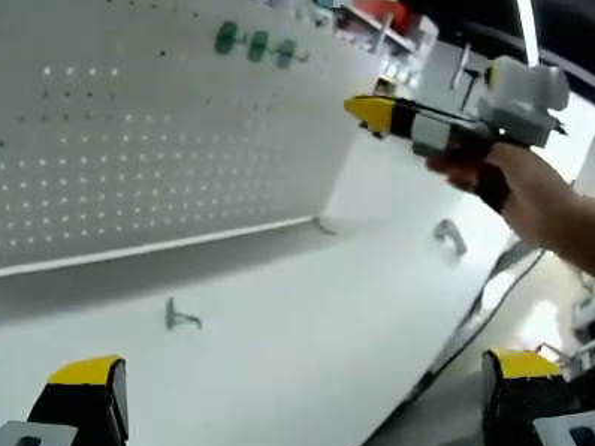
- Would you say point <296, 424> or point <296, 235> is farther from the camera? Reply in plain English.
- Between point <296, 424> and point <296, 235>, the one lying at greater depth is point <296, 235>.
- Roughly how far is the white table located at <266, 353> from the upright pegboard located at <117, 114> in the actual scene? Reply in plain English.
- Straight-line distance, the white table located at <266, 353> to the upright pegboard located at <117, 114>: 33.2cm.
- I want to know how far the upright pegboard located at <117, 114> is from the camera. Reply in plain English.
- From the lens, the upright pegboard located at <117, 114> is about 30.3cm away.
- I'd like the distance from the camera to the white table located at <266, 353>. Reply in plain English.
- The white table located at <266, 353> has a depth from the camera of 36.6cm.
